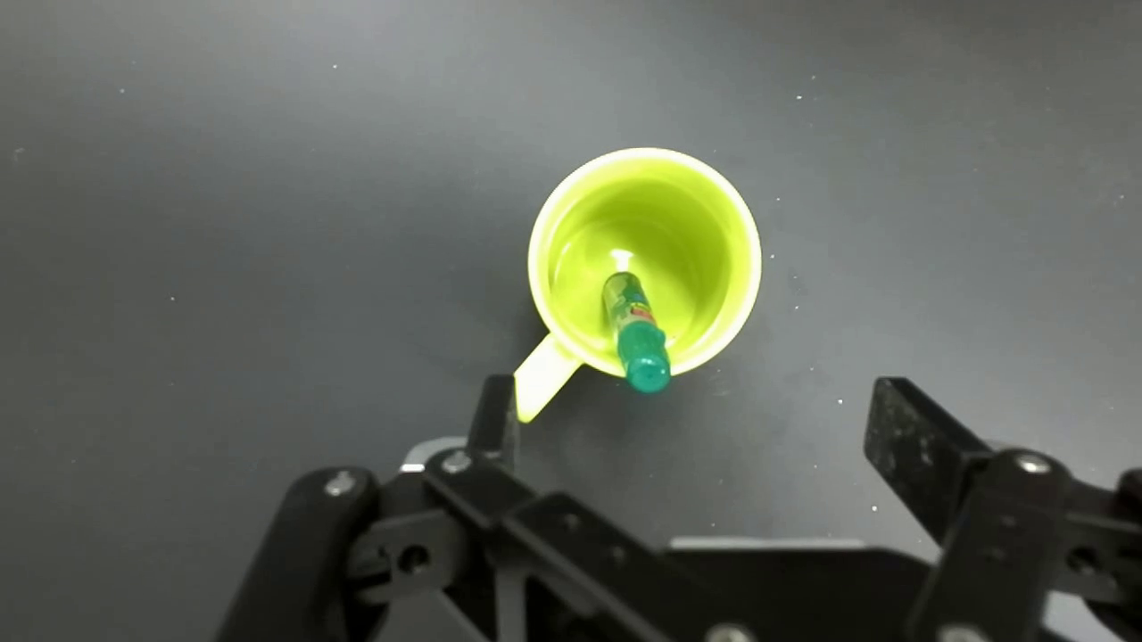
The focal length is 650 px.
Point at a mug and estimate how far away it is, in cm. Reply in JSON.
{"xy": [644, 215], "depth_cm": 32.3}
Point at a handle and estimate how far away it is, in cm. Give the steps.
Location: (549, 366)
Endpoints: (521, 364), (554, 393)
Size in the image = √((554 - 521)² + (393 - 364)²) = 44 px
Real size ≈ 1.8 cm
Depth = focal length × real size / size in the image = 650 × 1.8 / 44 = 26.6 cm
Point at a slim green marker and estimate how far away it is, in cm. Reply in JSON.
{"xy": [640, 340], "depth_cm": 22.2}
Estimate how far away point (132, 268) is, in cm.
33.7
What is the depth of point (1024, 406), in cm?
33.9
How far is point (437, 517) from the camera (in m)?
0.111
